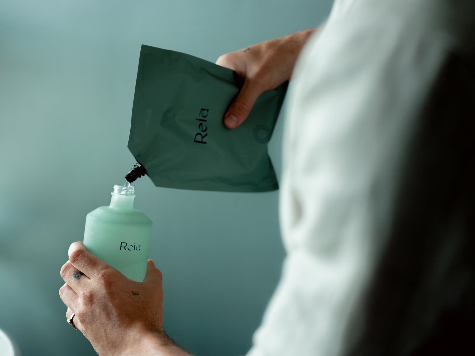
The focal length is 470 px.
the dark green refill pouch at (x=199, y=126), width
1: 168 millimeters
2: 269 millimeters
1
the frosted green glass bottle at (x=119, y=234), width
1: 87 millimeters
2: 42 millimeters
1
What's the depth to the frosted green glass bottle at (x=119, y=234)?
1: 197 millimeters
2: 592 millimeters
3: 342 millimeters
2
